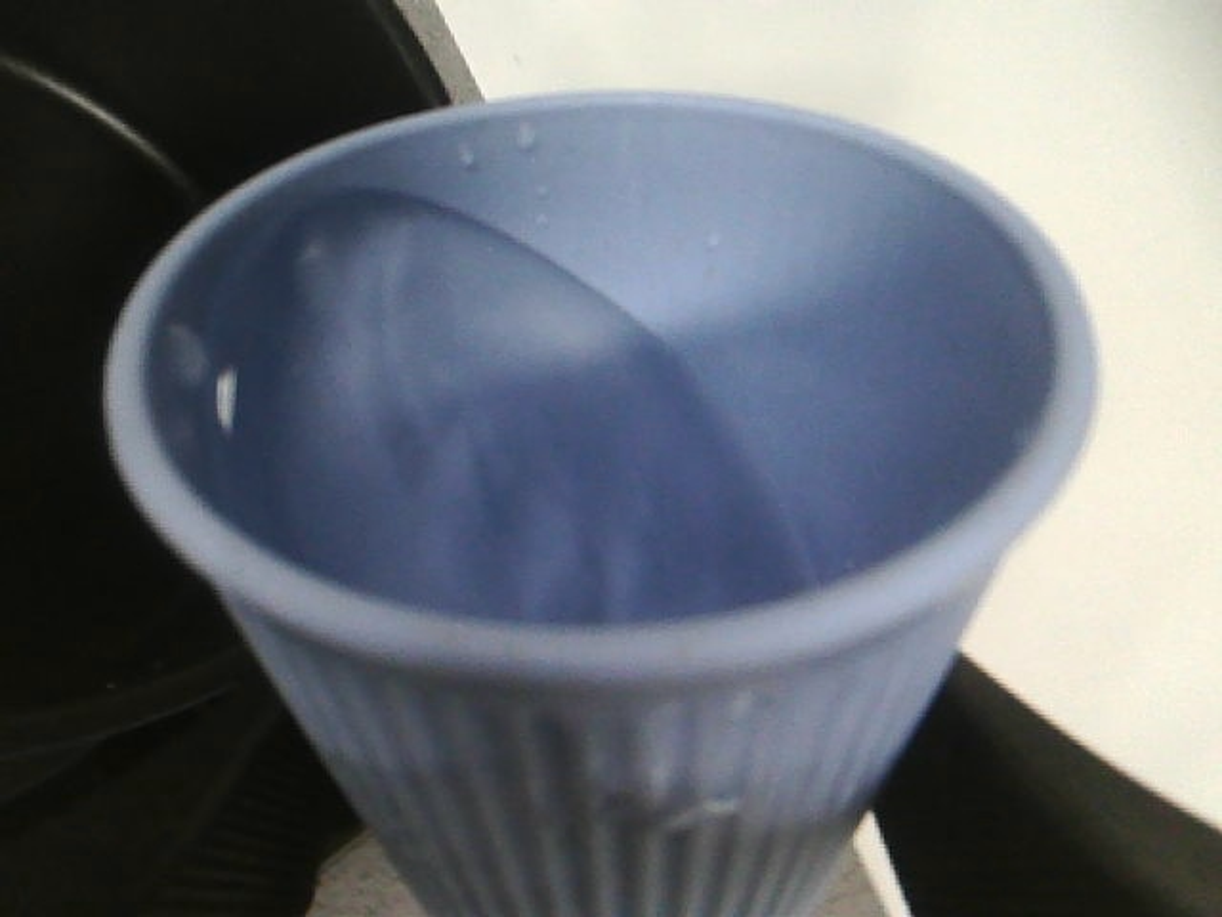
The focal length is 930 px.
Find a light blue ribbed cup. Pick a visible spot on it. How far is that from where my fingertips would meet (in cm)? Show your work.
Where the fingertips would meet: pixel (623, 692), depth ≈ 11.7 cm
Light blue ribbed cup: pixel (871, 325), depth ≈ 10.3 cm
Ahead = object depth - fingertip depth = 10.3 - 11.7 = -1.4 cm
Right of the fingertips ≈ 2.7 cm
Down from the fingertips ≈ -4.4 cm
Distance = √(ahead² + right² + down²) = √((-1.4)² + 2.7² + (-4.4)²) = 5.3 cm
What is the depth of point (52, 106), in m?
0.240
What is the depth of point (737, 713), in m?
0.060
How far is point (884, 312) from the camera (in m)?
0.101
